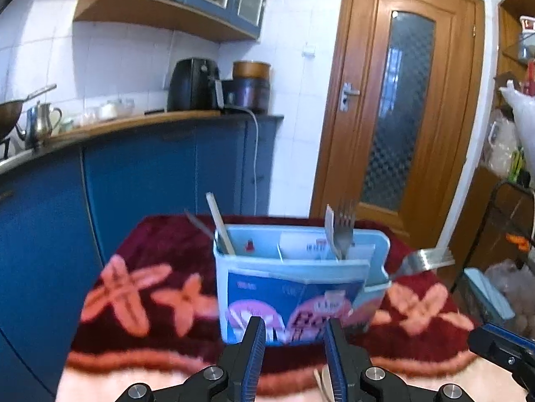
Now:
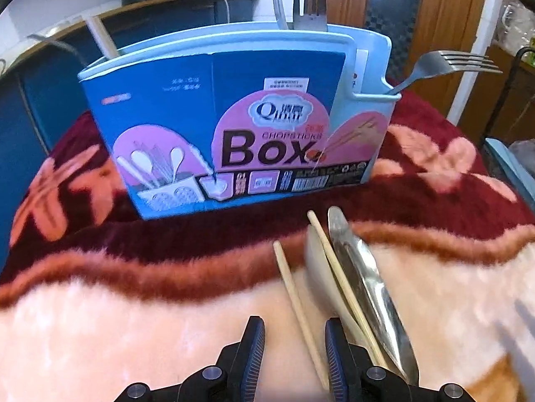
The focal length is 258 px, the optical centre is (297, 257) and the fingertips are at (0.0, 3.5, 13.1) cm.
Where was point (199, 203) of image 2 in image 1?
[269, 341]
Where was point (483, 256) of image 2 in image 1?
[437, 372]
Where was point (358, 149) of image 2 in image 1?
[363, 316]
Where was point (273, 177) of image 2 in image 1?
[316, 332]
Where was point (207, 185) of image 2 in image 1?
[278, 334]
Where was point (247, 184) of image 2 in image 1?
[300, 335]
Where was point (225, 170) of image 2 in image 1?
[291, 328]
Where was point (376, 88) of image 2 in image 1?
[377, 278]
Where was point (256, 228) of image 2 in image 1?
[304, 360]
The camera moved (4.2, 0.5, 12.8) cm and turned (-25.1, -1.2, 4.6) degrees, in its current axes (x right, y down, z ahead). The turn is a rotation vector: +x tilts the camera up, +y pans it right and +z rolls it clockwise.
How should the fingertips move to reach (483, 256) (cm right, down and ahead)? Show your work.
In image 1: (437, 372)
Lens distortion: noticeable, but triangulation still works here
Corrected for the turn = (437, 372) rotated by (25.1, 1.2, -4.6) degrees = (436, 242)
Parallax in x = 436 − 483 = -47 px
Pixels from centre = 436 − 297 = 139 px
Depth = (focal length × move right − pixels from centre × move ahead) / parallax = (258 × 4.2 − 139 × 12.8) / (-47) = (1083.6 − 1779.2) / (-47) = -695.6 / (-47) = 14.8 cm
Right of the camera ≈ 13.2 cm
Down from the camera ≈ -0.1 cm
From the fingertips = (right, down, depth) − fingertips = (13.2, -0.1, 14.8) − (0.0, 3.5, 13.1) = (13.2, -3.6, 1.7) cm
Between the fingers? no
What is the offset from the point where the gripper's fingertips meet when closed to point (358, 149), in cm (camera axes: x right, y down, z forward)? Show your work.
In image 1: (363, 316)
Lens distortion: too large to triangulate
Depth by eye ≈ 15.7 cm
Right of the camera ≈ 4.1 cm
Down from the camera ≈ -7.2 cm
From the fingertips = (right, down, depth) − fingertips = (4.1, -7.2, 15.7) − (0.0, 3.5, 13.1) = (4.1, -10.7, 2.6) cm
Between the fingers? no
